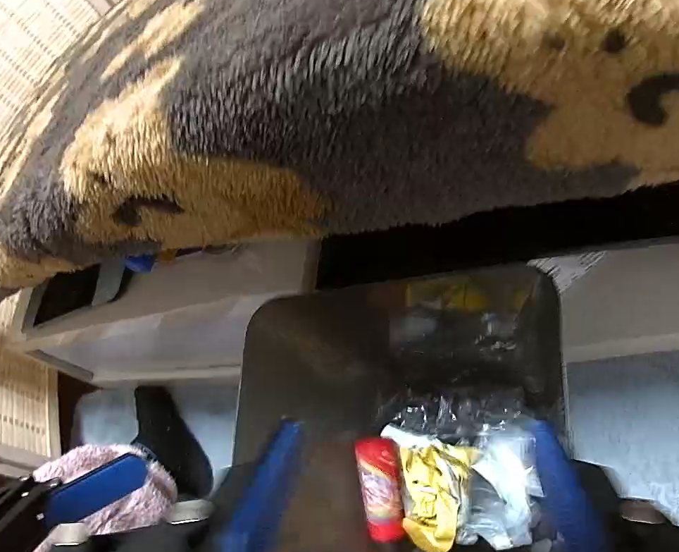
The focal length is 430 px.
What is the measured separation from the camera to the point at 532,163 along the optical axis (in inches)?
5.04

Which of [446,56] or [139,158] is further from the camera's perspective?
[139,158]

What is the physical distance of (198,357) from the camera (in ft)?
1.576

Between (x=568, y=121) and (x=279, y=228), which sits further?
(x=279, y=228)

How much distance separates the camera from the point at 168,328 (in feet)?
1.266

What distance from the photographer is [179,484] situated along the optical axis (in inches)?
19.54

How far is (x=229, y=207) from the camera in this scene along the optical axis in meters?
0.168

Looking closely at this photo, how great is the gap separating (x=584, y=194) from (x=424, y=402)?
0.864ft

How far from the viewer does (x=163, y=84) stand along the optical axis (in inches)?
5.32

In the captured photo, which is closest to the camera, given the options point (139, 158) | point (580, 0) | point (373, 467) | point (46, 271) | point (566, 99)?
point (580, 0)

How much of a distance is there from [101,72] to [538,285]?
0.943 feet

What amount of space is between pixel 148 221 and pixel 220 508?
0.137 meters

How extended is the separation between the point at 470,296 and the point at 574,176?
0.112 meters

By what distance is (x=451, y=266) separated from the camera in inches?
9.82

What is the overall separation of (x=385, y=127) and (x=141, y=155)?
0.088 m

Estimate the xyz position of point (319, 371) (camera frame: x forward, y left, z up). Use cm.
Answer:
(31.9, 1.6, -7.0)

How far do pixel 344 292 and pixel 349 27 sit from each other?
0.176 metres

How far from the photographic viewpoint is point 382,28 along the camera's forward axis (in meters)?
0.099

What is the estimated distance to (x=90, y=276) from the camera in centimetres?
40.8

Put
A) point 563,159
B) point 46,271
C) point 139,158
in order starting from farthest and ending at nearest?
point 46,271 > point 139,158 > point 563,159

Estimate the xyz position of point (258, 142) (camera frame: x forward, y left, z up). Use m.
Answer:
(0.132, 0.027, 0.042)

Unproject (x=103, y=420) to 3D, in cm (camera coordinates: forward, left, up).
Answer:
(67.3, 43.9, -24.3)
